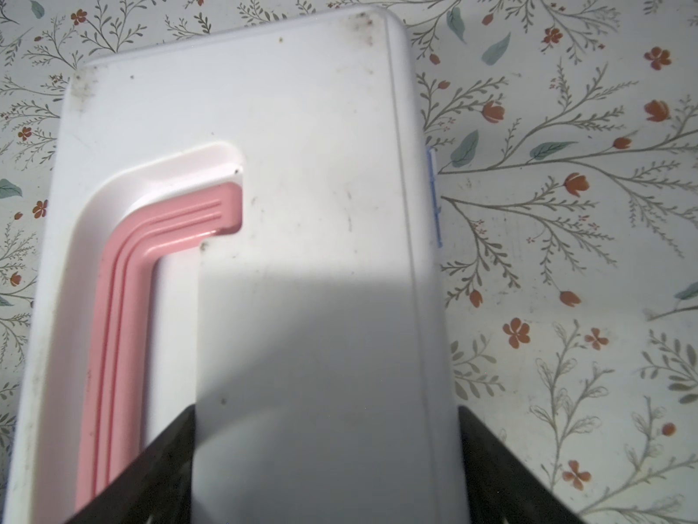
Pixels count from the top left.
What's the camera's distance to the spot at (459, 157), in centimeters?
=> around 22.2 cm
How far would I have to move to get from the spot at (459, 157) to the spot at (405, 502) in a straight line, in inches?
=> around 8.1 in
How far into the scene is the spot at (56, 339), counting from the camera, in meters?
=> around 0.090 m
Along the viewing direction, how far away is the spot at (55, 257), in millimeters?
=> around 94 mm
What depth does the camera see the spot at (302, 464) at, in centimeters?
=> around 7.8 cm
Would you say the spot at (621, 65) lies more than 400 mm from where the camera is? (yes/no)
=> no
